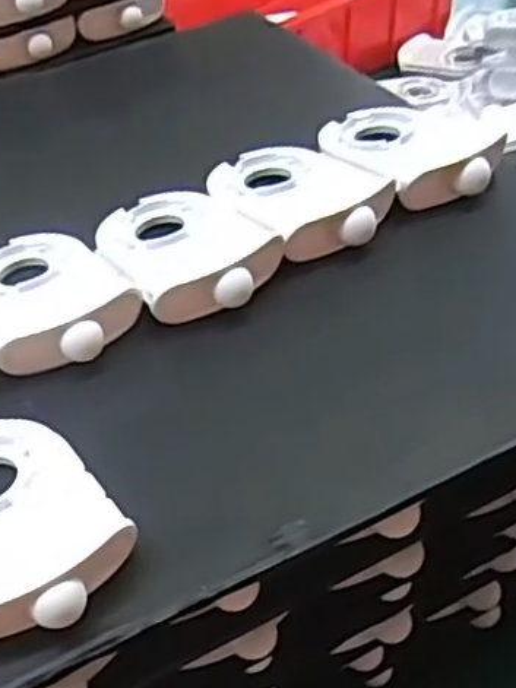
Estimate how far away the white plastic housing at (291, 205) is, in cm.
36.5
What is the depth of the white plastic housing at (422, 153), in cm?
38.1
